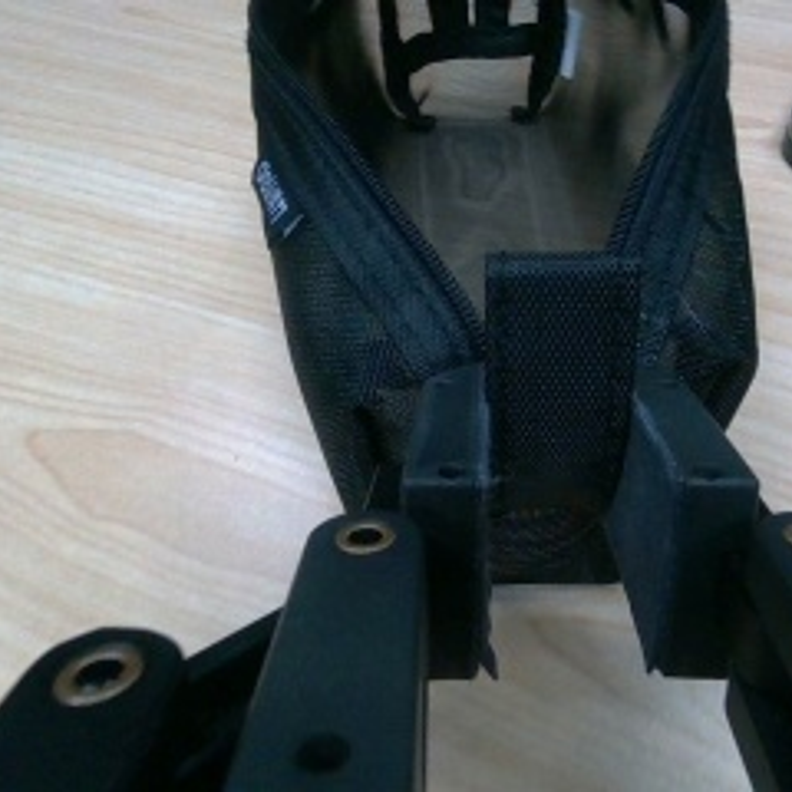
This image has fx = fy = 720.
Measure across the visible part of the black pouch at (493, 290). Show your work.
True size: about 7.5 cm
Edges: (282, 290), (750, 290)
Apparent size = 750 - 282 = 468 px
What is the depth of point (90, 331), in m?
0.199
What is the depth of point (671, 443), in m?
0.080
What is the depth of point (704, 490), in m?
0.073
